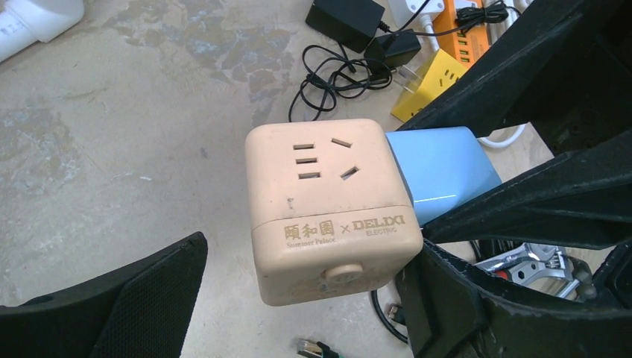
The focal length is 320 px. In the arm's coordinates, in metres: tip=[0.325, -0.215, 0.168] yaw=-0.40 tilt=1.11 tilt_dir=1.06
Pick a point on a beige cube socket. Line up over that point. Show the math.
Beige cube socket: pixel (336, 233)
Where the gripper would land: (303, 234)
Offset right in the picture ≈ 0.001 m
Offset up in the picture ≈ -0.004 m
Picture right, in the arm's axes = (cos(yaw), sin(yaw)) = (cos(-0.40), sin(-0.40)) = (0.921, -0.389)
Picture up, in the arm's axes = (-sin(yaw), cos(yaw)) = (0.389, 0.921)
Move = offset right * picture right + offset up * picture up = 0.001 * (0.921, -0.389) + (-0.004) * (0.389, 0.921) = (-0.001, -0.004) m
New position = tip + move = (0.325, -0.215) + (-0.001, -0.004) = (0.324, -0.219) m
Length of the move = sqrt((-0.001)^2 + (-0.004)^2) = 0.004 m
Lined up already (within 0.02 m)? 0.004 < 0.02, so yes
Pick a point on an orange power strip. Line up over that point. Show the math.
Orange power strip: pixel (466, 46)
Where the gripper would land: (303, 234)
Offset right in the picture ≈ 0.204 m
Offset up in the picture ≈ 0.225 m
Picture right, in the arm's axes = (cos(yaw), sin(yaw)) = (cos(-0.40), sin(-0.40)) = (0.921, -0.389)
Picture up, in the arm's axes = (-sin(yaw), cos(yaw)) = (0.389, 0.921)
Move = offset right * picture right + offset up * picture up = 0.204 * (0.921, -0.389) + 0.225 * (0.389, 0.921) = (0.275, 0.128) m
New position = tip + move = (0.325, -0.215) + (0.275, 0.128) = (0.600, -0.087) m
Length of the move = sqrt(0.275^2 + 0.128^2) = 0.303 m
Lined up already (within 0.02 m)? 0.303 >= 0.02, so no
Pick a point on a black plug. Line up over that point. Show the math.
Black plug: pixel (393, 48)
Where the gripper would land: (303, 234)
Offset right in the picture ≈ 0.112 m
Offset up in the picture ≈ 0.202 m
Picture right, in the arm's axes = (cos(yaw), sin(yaw)) = (cos(-0.40), sin(-0.40)) = (0.921, -0.389)
Picture up, in the arm's axes = (-sin(yaw), cos(yaw)) = (0.389, 0.921)
Move = offset right * picture right + offset up * picture up = 0.112 * (0.921, -0.389) + 0.202 * (0.389, 0.921) = (0.182, 0.142) m
New position = tip + move = (0.325, -0.215) + (0.182, 0.142) = (0.507, -0.073) m
Length of the move = sqrt(0.182^2 + 0.142^2) = 0.231 m
Lined up already (within 0.02 m)? 0.231 >= 0.02, so no
